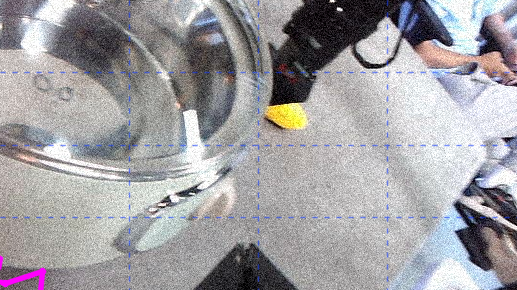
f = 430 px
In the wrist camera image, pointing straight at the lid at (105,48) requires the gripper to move up.
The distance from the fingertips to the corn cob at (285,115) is 37.8 centimeters.
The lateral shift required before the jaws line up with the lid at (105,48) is 11.2 centimeters left.
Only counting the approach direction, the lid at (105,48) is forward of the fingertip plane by 25.4 centimeters.
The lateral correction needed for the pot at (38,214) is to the left.
